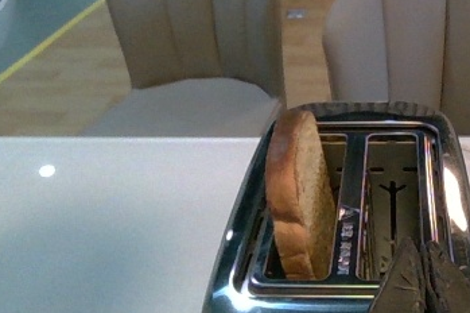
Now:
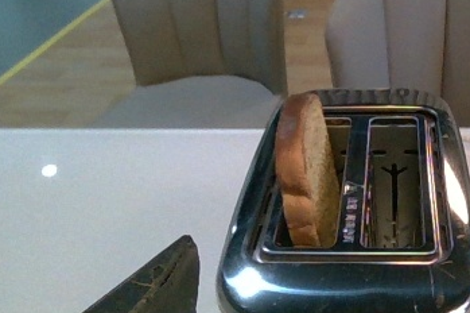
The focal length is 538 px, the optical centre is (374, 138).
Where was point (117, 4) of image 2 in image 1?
[112, 7]
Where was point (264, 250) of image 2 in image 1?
[253, 282]
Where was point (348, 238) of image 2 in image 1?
[342, 269]
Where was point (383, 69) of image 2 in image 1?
[381, 72]
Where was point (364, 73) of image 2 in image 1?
[362, 76]
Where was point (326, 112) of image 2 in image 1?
[321, 128]
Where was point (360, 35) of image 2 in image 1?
[358, 39]
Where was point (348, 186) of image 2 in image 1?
[343, 210]
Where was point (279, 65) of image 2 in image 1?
[276, 67]
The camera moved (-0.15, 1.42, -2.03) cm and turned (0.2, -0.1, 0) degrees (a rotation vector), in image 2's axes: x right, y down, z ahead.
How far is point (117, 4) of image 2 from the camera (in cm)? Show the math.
Same point in image 1: (112, 7)
Lens distortion: small
With the camera's turn undone = (112, 7) rotated by (-0.2, 0.1, 0) degrees = (113, 9)
Parallax in y = 9 - 4 = 5 px, too small to triangulate
Depth ≈ 139.1 cm
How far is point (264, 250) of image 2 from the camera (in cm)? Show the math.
Same point in image 1: (253, 282)
Lens distortion: small
With the camera's turn undone = (253, 282) rotated by (-0.2, 0.1, 0) degrees = (254, 284)
Parallax in y = 284 - 250 = 34 px
Pixels from centre = 284 - 138 = 146 px
Depth = (focal length × move down - pixels from centre × move ahead) / parallax = (538 × 1.42 - 146 × (-2.03)) / 34 = (763.96 - (-296.38)) / 34 = 1060.34 / 34 = 31.2 cm
